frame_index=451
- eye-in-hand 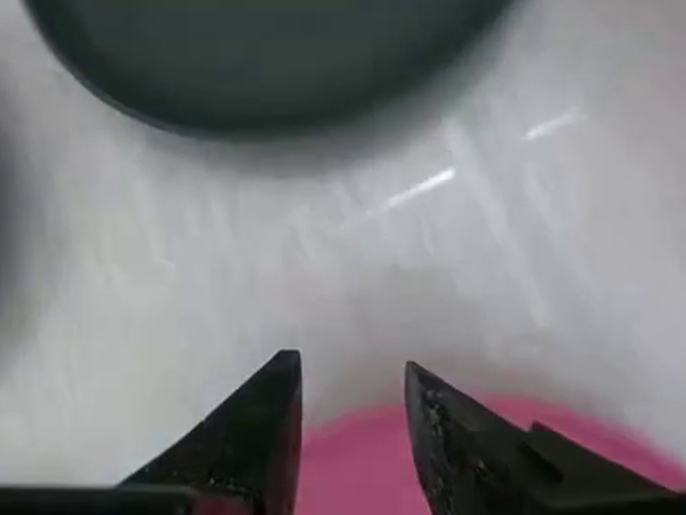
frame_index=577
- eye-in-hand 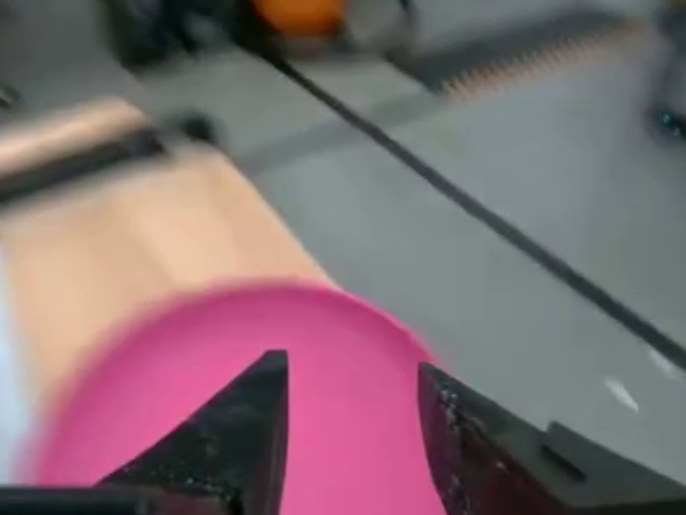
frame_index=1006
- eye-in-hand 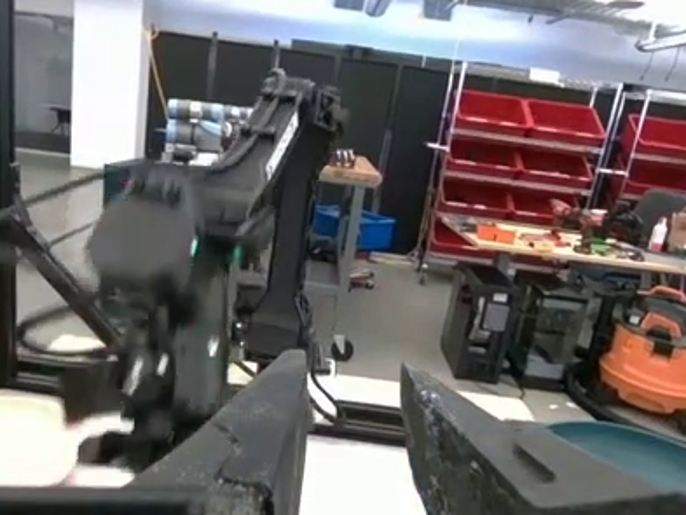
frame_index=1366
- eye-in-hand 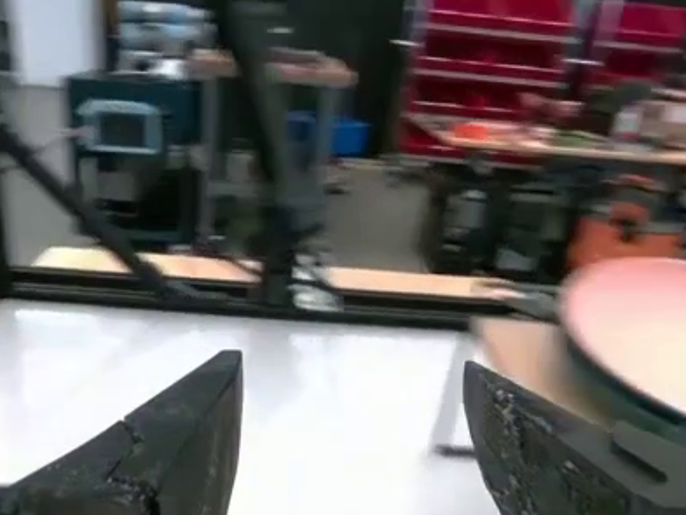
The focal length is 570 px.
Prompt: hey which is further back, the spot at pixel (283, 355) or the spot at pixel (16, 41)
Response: The spot at pixel (16, 41) is more distant.

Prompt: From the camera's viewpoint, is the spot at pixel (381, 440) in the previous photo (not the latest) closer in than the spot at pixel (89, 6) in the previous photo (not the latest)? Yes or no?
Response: yes

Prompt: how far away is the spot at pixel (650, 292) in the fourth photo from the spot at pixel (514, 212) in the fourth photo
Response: It's about 105.5 inches.

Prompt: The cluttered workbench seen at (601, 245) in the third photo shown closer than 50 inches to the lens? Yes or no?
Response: no

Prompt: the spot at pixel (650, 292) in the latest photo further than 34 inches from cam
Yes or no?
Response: no

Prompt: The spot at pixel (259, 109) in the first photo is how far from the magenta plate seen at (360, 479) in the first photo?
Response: About 5.1 inches, straight-line.

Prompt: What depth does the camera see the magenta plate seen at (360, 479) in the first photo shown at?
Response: The camera is 7.4 inches from the magenta plate seen at (360, 479) in the first photo shown.

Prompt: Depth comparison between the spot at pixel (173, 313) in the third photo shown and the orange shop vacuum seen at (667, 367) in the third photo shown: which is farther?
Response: The farther one is the orange shop vacuum seen at (667, 367) in the third photo shown.

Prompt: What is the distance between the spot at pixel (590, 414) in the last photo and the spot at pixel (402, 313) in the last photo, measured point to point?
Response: They're about 15.9 inches apart.

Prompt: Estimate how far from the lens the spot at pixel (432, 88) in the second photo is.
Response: About 103.9 inches.

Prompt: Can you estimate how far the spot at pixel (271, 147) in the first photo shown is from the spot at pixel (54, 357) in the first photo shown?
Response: They're about 4.6 inches apart.

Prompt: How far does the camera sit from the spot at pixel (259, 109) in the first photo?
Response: 7.7 inches.

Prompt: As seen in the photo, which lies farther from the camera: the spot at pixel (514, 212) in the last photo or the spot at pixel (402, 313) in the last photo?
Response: The spot at pixel (514, 212) in the last photo is farther.

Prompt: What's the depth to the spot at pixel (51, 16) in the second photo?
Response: That's 125.9 inches.

